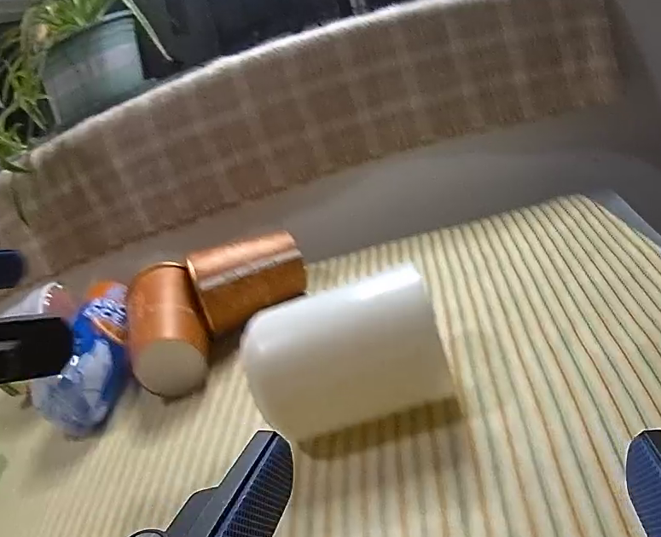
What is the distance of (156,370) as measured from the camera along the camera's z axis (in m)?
0.344

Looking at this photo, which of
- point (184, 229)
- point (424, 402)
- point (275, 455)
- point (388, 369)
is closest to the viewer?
point (275, 455)

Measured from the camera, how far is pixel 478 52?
426 millimetres

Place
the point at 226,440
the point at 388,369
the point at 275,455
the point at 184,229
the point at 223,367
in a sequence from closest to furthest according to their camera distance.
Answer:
the point at 275,455 < the point at 388,369 < the point at 226,440 < the point at 223,367 < the point at 184,229

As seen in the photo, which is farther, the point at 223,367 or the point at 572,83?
the point at 572,83

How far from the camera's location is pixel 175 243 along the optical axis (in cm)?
52.5

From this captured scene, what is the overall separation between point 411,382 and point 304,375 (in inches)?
2.01

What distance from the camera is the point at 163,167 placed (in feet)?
1.597

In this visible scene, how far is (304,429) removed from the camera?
256mm

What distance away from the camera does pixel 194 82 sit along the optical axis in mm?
454

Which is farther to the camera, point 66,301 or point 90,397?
point 66,301

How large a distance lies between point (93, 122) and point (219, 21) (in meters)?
0.826

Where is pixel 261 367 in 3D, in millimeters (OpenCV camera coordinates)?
(-34, 47, 251)

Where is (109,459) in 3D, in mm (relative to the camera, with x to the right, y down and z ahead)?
(-159, 125, 323)

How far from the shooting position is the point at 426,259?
0.413m

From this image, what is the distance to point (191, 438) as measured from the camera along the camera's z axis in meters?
0.316

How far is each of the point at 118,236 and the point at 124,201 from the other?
0.131 feet

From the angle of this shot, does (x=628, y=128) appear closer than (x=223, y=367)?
No

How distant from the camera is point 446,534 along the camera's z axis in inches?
7.74

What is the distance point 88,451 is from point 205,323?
0.132 m

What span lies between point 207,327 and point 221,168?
170 mm

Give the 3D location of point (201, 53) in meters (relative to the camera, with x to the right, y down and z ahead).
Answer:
(-0.342, -0.526, 1.206)

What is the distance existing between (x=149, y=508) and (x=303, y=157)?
32.7 cm
